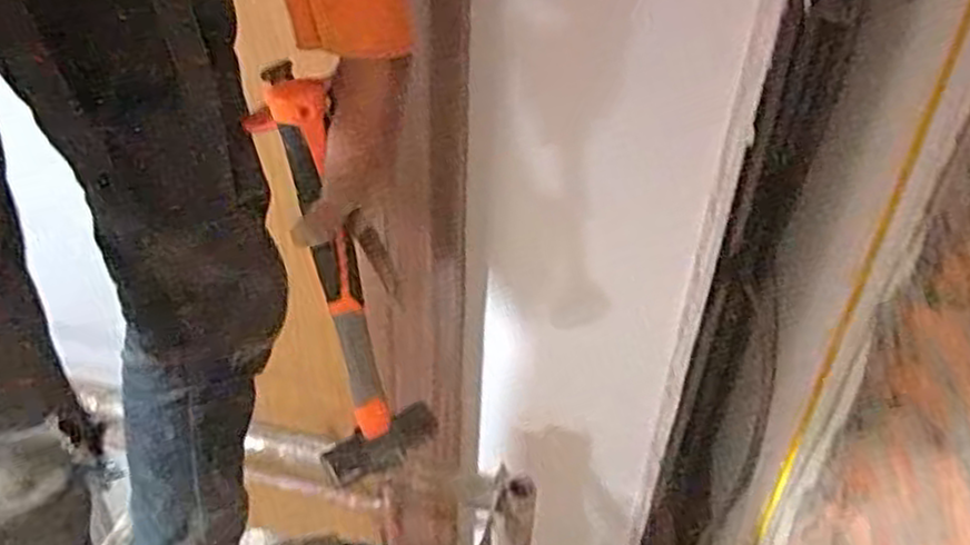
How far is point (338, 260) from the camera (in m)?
0.601
